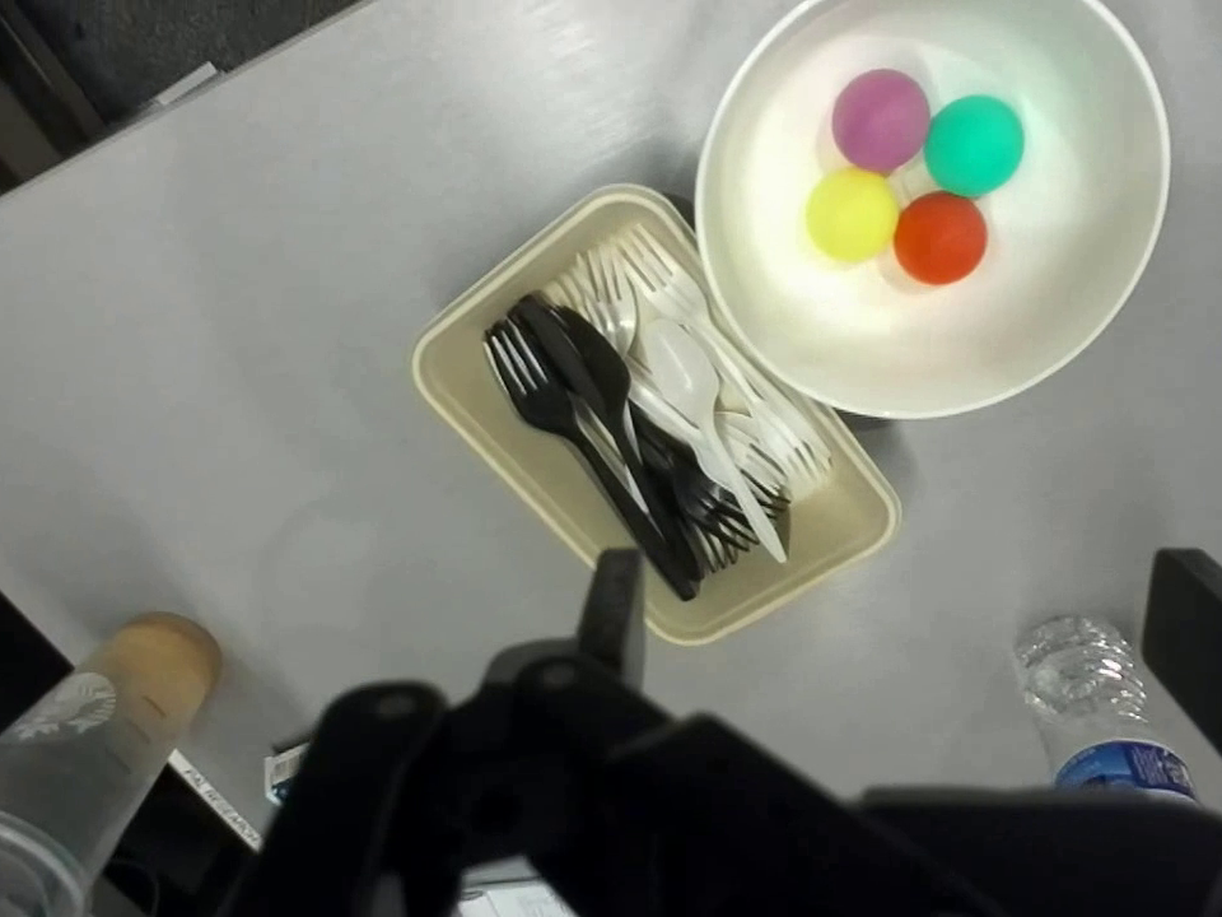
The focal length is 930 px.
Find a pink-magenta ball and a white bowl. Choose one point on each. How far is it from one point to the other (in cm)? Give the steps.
Pink-magenta ball: pixel (880, 120), depth ≈ 37.0 cm
White bowl: pixel (1077, 298), depth ≈ 38.4 cm
Difference across the image ≈ 10.8 cm
Depth difference = 38.4 − 37.0 = 1.4 cm
Distance = √(difference across the image² + depth difference²) = √(10.8² + 1.4²) = 10.9 cm
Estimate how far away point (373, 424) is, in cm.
50.0
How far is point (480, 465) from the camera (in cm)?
50.8
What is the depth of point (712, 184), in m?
0.371
